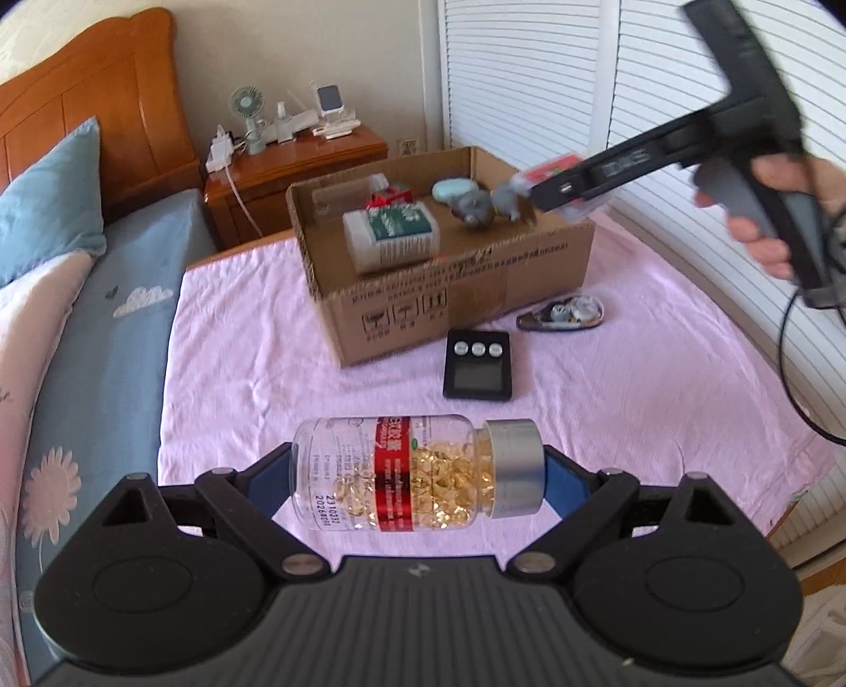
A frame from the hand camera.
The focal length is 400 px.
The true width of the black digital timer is five centimetres.
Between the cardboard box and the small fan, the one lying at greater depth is the small fan.
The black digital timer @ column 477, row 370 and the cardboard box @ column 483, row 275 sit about seven centimetres from each other.
